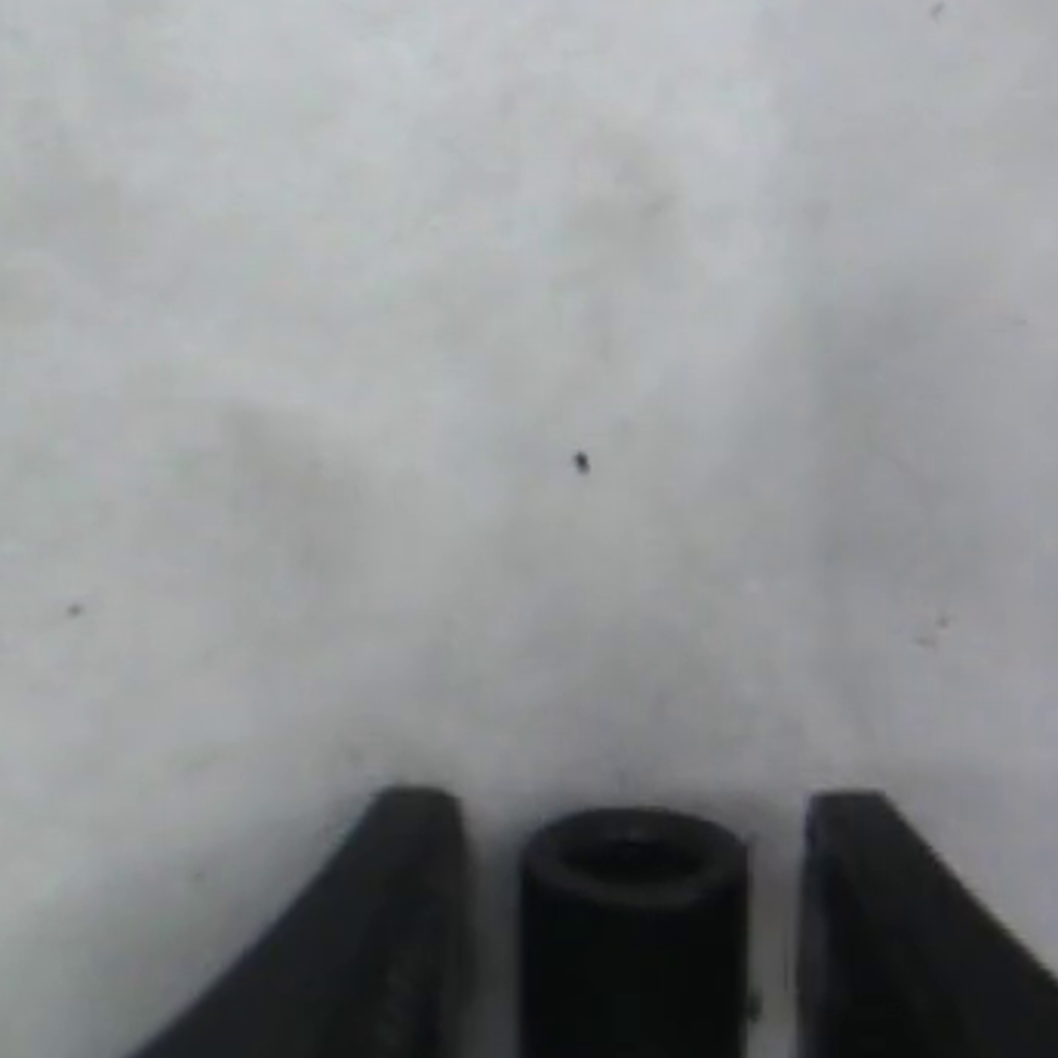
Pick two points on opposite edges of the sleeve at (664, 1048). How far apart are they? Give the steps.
Actual size ≈ 1.7 cm
Edges: (518, 1048), (745, 1048)
Size in pixels = 745 − 518 = 227 px
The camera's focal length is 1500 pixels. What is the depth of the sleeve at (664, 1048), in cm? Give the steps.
Depth = focal length × actual size / size in pixels = 1500 × 1.7 / 227 = 11.2 cm
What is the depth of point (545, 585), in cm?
11.9
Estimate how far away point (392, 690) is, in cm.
11.7
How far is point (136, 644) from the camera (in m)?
0.112
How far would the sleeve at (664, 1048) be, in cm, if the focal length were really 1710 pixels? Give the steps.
Depth = focal length × actual size / size in pixels = 1710 × 1.7 / 227 = 12.8 cm
